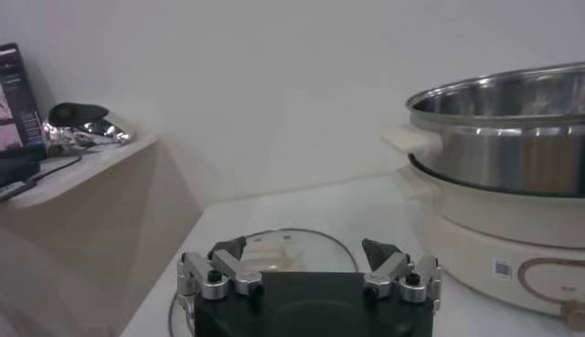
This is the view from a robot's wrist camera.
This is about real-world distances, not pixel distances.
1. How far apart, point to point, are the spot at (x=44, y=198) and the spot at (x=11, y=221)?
0.613 metres
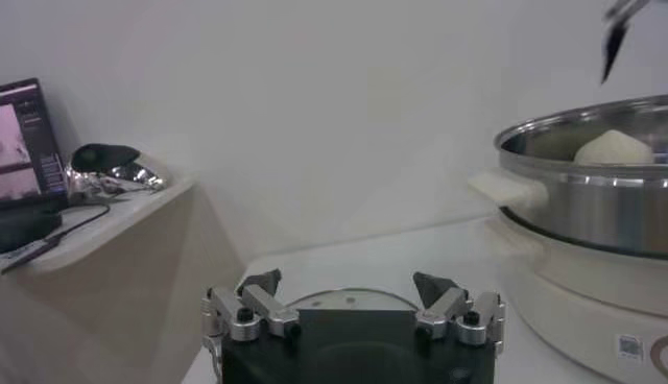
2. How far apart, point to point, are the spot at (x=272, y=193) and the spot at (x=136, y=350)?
0.566 metres
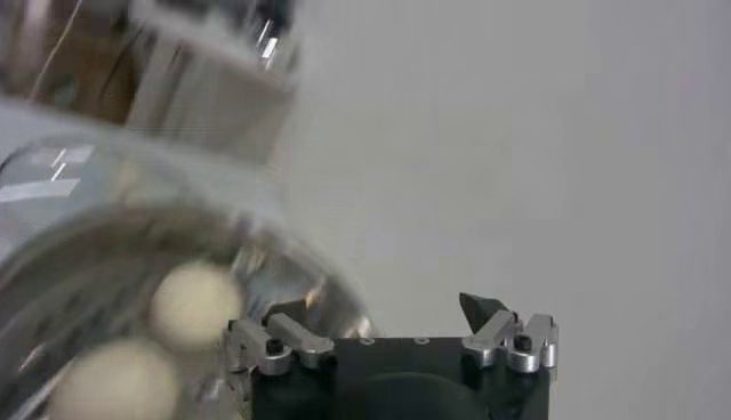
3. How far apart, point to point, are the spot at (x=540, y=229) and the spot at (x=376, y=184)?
0.304 metres
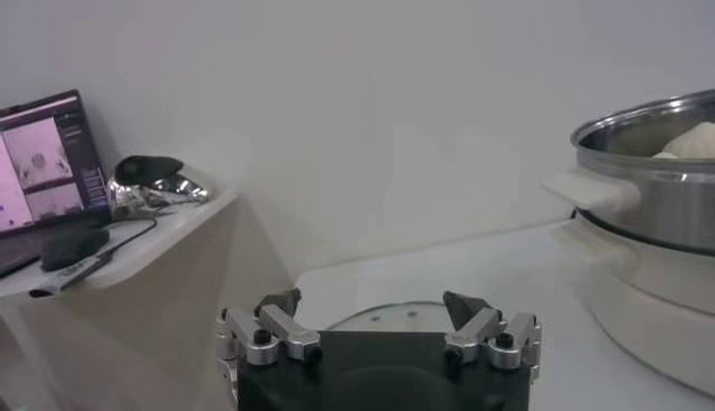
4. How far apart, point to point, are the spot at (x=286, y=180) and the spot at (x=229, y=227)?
0.163 metres
